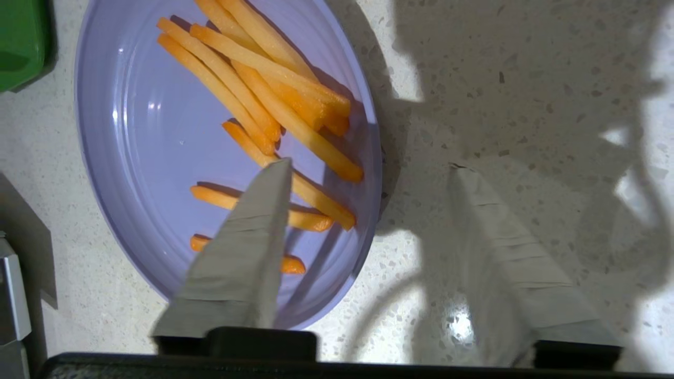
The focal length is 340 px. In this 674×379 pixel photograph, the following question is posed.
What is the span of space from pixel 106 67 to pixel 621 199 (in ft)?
0.859

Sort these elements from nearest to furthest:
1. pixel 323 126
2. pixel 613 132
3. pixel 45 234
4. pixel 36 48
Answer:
pixel 613 132
pixel 323 126
pixel 36 48
pixel 45 234

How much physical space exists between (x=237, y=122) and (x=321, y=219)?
0.069m

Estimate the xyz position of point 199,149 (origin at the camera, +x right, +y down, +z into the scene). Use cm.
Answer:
(-8.3, -2.5, 20.3)

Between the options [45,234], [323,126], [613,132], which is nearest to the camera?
[613,132]

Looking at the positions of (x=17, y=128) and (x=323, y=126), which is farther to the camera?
(x=17, y=128)

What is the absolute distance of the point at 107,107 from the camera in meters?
0.210

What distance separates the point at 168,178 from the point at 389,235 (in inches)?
5.84

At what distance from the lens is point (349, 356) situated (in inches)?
7.65

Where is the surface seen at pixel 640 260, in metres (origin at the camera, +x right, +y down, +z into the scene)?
(0.111, 0.025, 0.122)

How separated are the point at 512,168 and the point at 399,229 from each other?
0.181ft

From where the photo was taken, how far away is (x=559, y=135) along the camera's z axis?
0.121 m

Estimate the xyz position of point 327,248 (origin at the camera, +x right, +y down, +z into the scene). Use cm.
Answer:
(-0.5, 2.9, 17.6)

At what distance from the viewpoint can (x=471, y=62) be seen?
4.99 inches

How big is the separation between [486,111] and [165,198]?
7.79 inches

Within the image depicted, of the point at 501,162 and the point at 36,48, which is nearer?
the point at 501,162

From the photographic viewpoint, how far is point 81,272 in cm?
31.3

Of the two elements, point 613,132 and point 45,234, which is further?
point 45,234

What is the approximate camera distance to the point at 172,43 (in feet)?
0.578

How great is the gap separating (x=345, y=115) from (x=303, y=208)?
5.3 centimetres

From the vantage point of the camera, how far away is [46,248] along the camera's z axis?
33.2 centimetres

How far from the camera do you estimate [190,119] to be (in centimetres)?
19.9

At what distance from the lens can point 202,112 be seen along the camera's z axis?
19.3cm
